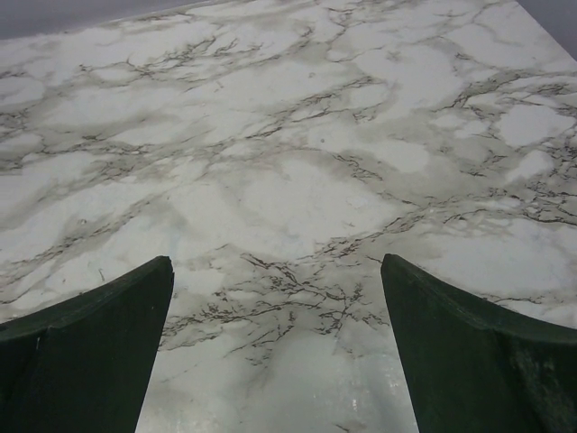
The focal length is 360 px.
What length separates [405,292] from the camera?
0.396 ft

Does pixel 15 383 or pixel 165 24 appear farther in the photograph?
pixel 165 24

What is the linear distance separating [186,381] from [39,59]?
404mm

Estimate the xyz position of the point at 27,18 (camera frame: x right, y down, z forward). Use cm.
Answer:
(-32.2, -24.4, 42.8)

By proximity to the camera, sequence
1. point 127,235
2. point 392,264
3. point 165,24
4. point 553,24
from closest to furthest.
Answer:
point 392,264, point 127,235, point 553,24, point 165,24

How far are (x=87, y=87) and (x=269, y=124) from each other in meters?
0.204

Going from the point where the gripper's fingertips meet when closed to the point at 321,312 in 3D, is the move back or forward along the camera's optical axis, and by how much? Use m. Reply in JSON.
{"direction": "forward", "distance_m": 0.057}

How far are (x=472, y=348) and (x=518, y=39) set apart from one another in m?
0.359

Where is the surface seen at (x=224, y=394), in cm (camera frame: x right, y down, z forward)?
(-3.5, 9.4, 18.8)

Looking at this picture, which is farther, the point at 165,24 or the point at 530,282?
the point at 165,24

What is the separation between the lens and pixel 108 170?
28.7 cm

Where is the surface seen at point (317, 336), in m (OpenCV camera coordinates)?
(0.015, 0.067, 0.199)

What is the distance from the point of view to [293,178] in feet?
0.863

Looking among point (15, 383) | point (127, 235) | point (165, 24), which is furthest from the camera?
point (165, 24)

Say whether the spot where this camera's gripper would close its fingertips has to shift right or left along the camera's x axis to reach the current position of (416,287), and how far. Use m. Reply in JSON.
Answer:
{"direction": "right", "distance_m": 0.045}

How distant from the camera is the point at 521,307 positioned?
196 mm

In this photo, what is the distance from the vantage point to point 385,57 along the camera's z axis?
1.085 ft

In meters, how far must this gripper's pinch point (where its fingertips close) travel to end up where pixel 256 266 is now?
0.080

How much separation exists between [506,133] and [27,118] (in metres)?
0.425

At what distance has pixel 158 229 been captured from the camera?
0.250m

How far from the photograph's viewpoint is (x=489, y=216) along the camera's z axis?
22.9cm

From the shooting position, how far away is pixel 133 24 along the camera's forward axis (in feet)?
1.366

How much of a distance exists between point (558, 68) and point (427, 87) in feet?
0.367

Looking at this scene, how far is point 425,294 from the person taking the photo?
103mm

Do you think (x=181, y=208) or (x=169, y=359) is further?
(x=181, y=208)

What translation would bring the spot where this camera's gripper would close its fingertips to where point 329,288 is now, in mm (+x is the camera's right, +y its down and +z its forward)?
(29, 22, 65)

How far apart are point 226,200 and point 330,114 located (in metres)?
0.116
